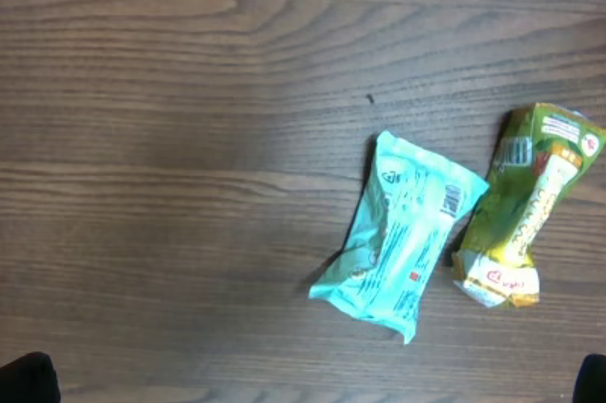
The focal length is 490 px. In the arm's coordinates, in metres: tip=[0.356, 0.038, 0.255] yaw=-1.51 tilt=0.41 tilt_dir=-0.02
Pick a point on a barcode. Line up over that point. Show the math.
Barcode: at (512, 155)
Spot straight below the gripper: (294, 235)
Offset right in the image ≈ 0.145 m
Offset up in the image ≈ 0.058 m
Image right, in the arm's axes = (cos(yaw), sin(yaw)) = (cos(-1.51), sin(-1.51)) = (0.061, -0.998)
Image up, in the arm's axes = (-sin(yaw), cos(yaw)) = (0.998, 0.061)
Move = offset right × image right + offset up × image up = 0.145 × (0.061, -0.998) + 0.058 × (0.998, 0.061) = (0.067, -0.141) m
Target = tip + move = (0.356, 0.038) + (0.067, -0.141) = (0.423, -0.103) m
Length of the move = √(0.067² + (-0.141)²) = 0.156 m
Already lined up (within 0.02 m)? 0.156 ≥ 0.02, so no
